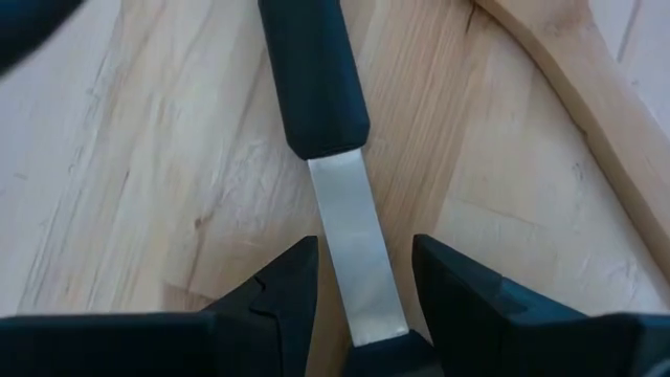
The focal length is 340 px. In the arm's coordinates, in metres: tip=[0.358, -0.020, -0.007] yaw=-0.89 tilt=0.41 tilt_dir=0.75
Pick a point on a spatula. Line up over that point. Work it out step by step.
Spatula: at (334, 167)
Where the gripper would land: (368, 250)
Offset right in the image: about -0.011 m
Offset up in the image: about 0.027 m
Image right, in the arm's axes = (cos(yaw), sin(yaw)) = (cos(-0.89), sin(-0.89)) = (0.629, -0.777)
Image up, in the arm's axes = (-sin(yaw), cos(yaw)) = (0.777, 0.629)
Move = offset right * image right + offset up * image up = -0.011 * (0.629, -0.777) + 0.027 * (0.777, 0.629) = (0.014, 0.026) m
New position = tip + move = (0.358, -0.020) + (0.014, 0.026) = (0.372, 0.006) m
Distance to move = sqrt(0.014^2 + 0.026^2) = 0.030 m
Lined up before the move (within 0.02 m)? 0.030 >= 0.02, so no
